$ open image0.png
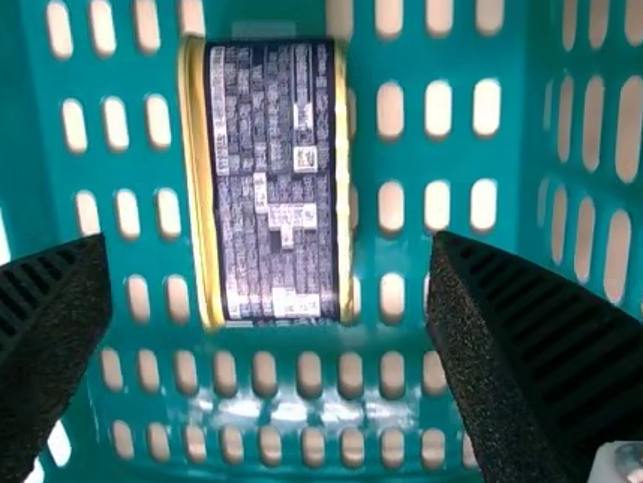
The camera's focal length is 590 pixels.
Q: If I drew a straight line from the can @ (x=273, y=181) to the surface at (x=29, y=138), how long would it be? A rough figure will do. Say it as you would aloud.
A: twelve centimetres
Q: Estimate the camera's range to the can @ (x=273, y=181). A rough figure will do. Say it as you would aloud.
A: eighteen centimetres
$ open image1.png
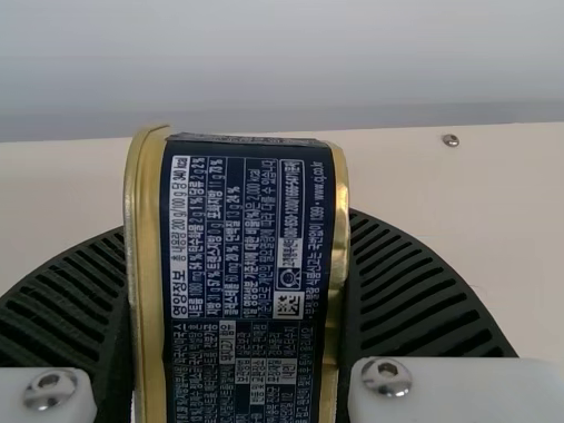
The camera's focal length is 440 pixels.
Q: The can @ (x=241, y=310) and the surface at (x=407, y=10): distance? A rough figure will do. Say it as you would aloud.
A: thirty-two centimetres
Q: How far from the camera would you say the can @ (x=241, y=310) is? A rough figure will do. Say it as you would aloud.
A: ten centimetres
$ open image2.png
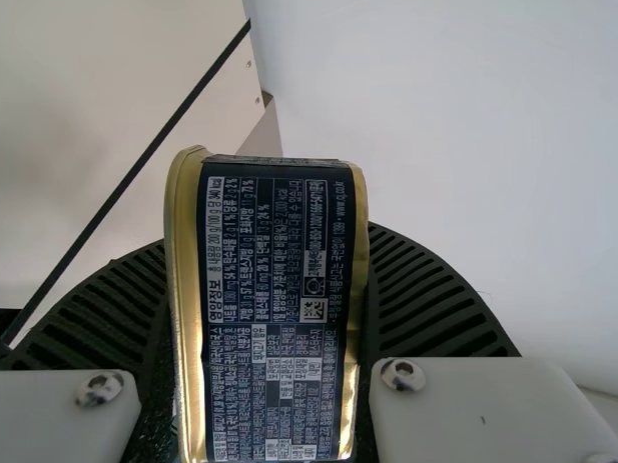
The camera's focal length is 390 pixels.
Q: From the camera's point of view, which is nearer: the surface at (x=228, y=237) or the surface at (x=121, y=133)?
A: the surface at (x=228, y=237)
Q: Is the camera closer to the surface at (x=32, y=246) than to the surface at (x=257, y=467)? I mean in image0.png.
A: yes
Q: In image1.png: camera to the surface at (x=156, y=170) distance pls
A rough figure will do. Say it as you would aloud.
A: nine centimetres
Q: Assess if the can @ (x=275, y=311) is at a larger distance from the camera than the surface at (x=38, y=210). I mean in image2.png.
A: no
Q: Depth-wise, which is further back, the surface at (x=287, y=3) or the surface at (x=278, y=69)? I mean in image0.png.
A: the surface at (x=287, y=3)
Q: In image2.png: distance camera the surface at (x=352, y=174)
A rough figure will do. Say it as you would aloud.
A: ten centimetres
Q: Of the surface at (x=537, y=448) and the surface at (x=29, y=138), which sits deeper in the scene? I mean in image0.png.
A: the surface at (x=29, y=138)
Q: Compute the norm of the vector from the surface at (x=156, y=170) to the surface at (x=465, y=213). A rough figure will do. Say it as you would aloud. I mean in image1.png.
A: twenty-nine centimetres
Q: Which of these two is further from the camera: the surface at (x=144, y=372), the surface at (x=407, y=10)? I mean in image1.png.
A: the surface at (x=407, y=10)
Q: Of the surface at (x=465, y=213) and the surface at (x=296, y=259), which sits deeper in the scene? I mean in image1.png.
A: the surface at (x=465, y=213)
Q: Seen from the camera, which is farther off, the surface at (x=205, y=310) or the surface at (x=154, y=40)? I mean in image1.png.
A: the surface at (x=154, y=40)
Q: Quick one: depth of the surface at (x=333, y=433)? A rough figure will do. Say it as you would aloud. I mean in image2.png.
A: eleven centimetres
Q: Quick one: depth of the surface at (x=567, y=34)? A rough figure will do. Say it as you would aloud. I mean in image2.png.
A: fifty-two centimetres
